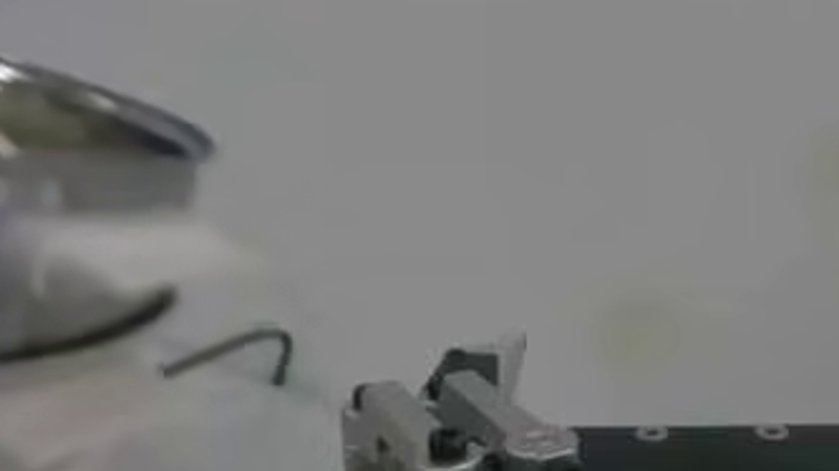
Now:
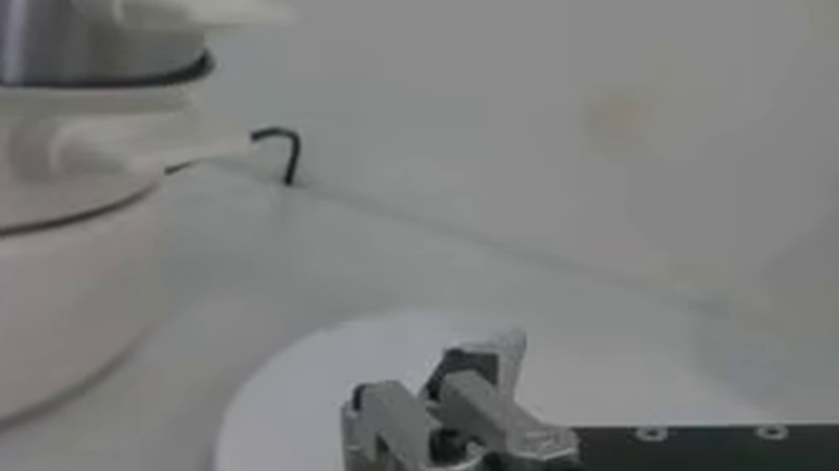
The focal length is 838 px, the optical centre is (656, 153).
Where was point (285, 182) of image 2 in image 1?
[275, 384]
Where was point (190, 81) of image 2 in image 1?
[141, 327]
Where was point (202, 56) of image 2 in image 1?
[162, 294]
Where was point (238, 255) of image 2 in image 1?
out of view
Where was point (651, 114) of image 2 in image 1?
[666, 316]
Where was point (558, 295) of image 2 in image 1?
out of view
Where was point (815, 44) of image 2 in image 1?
out of view
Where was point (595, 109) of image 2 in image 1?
[607, 310]
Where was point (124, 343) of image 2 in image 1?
out of view
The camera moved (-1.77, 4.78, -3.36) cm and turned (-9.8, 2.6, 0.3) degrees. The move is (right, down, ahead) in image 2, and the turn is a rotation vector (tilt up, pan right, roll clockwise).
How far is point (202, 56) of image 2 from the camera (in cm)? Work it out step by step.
Same point in image 1: (162, 294)
Lens distortion: small
Corrected for the turn = (162, 294) rotated by (9.8, -2.6, -0.3) degrees = (117, 154)
Parallax in y = 154 − 56 = 98 px
Pixels from centre = 154 − 153 = 1 px
Depth = (focal length × move down − pixels from centre × move ahead) ÷ parallax = (838 × 4.78 − 1 × (-3.36)) ÷ 98 = (4005.64 − (-3.36)) ÷ 98 = 4009 ÷ 98 = 40.9 cm
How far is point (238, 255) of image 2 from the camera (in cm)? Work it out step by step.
Same point in image 1: out of view, so can't triangulate
Depth ≈ 55.6 cm
